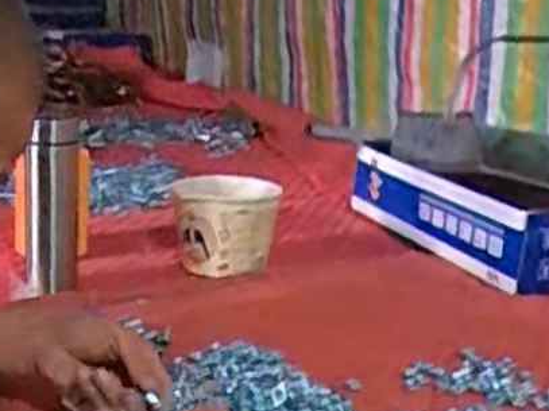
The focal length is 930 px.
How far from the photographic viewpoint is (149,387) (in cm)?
79.6

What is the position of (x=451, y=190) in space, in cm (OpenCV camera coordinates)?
(24.7, -2.1, 132.6)

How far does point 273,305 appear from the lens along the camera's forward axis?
45.75 inches

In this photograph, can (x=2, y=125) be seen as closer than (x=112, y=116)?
Yes

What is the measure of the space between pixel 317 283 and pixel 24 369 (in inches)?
17.96

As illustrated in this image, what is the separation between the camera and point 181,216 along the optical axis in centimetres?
118.8

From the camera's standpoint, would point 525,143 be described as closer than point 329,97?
Yes

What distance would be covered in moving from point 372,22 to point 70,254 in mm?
1025

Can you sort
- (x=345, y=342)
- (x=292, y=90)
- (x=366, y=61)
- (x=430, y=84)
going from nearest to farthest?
(x=345, y=342), (x=430, y=84), (x=366, y=61), (x=292, y=90)

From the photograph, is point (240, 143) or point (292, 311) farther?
point (240, 143)

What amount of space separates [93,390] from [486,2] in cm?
107.6

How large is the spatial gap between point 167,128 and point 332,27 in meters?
0.446

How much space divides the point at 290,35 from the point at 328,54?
0.307 m

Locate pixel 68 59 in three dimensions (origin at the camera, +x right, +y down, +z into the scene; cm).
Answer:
(-57.8, -40.8, 259.9)

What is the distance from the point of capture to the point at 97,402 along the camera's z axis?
0.808 m

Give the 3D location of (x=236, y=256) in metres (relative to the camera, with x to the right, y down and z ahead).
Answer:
(-0.049, 0.067, 1.217)

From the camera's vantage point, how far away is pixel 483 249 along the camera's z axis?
1.243m

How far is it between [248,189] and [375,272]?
0.204m

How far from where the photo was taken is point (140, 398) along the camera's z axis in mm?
798

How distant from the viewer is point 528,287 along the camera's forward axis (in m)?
1.221

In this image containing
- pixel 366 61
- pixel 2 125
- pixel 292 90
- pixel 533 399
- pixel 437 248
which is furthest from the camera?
pixel 292 90

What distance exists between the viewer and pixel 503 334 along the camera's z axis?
1.146m

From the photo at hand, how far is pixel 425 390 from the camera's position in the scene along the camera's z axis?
96.5 centimetres
